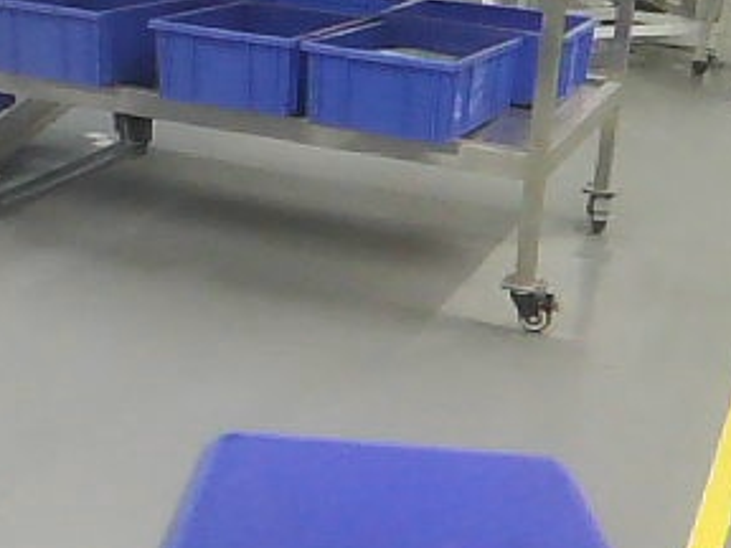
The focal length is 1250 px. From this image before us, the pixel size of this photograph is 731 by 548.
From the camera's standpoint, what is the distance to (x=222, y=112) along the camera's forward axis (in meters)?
2.671

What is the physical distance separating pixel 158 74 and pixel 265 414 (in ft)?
3.229

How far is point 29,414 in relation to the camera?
7.395 feet

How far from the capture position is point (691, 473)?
2128mm

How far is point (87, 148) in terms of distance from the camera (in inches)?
139.53

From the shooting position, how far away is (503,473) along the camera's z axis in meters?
0.115

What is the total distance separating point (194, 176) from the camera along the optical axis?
11.256ft

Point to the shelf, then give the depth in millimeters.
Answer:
[549,120], 2463 millimeters

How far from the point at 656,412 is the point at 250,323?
0.847 meters

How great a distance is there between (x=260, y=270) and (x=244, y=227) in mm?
264

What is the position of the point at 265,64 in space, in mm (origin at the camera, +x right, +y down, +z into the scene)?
(-204, -426, 2591)

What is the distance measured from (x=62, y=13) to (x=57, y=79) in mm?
154

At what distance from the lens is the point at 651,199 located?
335.8cm

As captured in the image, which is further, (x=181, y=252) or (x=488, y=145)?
(x=181, y=252)

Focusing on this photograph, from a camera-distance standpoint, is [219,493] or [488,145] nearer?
[219,493]

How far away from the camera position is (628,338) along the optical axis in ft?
8.506

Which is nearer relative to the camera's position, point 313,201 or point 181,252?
point 181,252

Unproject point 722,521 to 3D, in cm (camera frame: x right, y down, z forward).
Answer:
(57.5, 40.0, 200.8)
